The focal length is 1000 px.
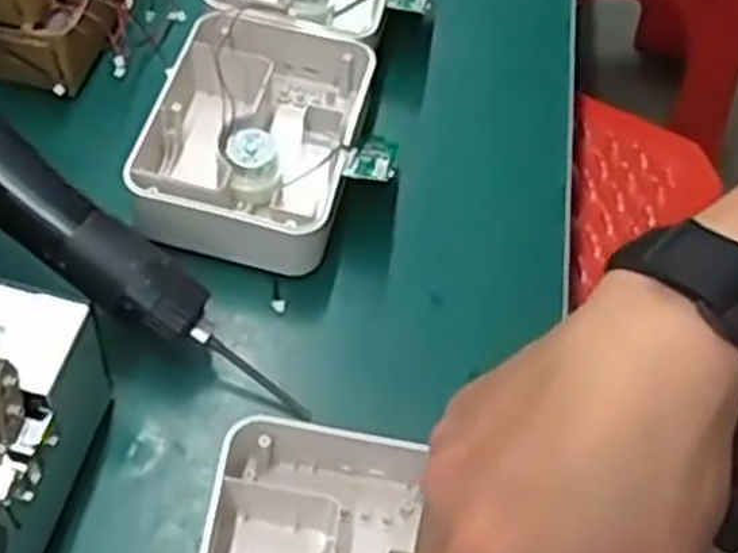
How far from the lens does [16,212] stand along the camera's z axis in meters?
0.41

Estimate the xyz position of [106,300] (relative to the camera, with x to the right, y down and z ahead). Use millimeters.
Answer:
(-113, 10, 425)

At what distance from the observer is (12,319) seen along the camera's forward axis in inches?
14.48

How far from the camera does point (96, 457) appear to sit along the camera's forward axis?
0.43 metres

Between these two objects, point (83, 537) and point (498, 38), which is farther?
point (498, 38)

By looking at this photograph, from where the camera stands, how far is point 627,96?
1.53m

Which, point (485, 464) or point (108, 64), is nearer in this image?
point (485, 464)

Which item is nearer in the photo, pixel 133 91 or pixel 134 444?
pixel 134 444

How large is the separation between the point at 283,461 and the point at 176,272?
9.1 centimetres

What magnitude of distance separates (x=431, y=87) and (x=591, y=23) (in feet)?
3.16

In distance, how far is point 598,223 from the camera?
82.9 centimetres

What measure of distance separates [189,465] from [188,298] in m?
0.07

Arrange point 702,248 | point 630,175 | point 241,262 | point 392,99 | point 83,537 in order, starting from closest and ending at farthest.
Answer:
point 702,248
point 83,537
point 241,262
point 392,99
point 630,175

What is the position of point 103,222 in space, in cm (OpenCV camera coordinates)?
(-11.4, -2.3, 42.1)

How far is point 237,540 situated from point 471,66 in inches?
12.23

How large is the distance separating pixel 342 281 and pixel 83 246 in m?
0.13

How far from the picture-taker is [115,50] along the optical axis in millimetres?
508

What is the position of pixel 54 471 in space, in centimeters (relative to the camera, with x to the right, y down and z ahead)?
(-13.0, 8.0, 41.4)

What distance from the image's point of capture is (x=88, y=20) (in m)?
0.49

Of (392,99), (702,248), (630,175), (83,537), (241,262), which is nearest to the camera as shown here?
(702,248)

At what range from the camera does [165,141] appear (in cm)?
50.1

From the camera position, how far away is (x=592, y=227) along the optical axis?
829mm

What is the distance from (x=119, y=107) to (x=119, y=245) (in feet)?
0.43
